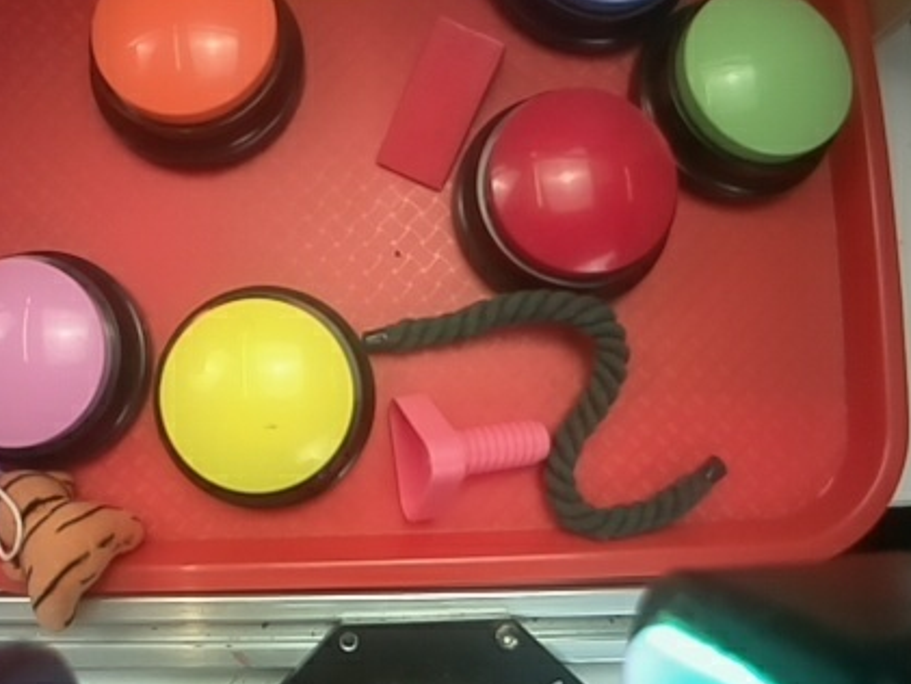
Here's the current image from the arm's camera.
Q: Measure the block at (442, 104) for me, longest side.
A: 6 centimeters.
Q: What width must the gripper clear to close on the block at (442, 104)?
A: 3 centimeters.
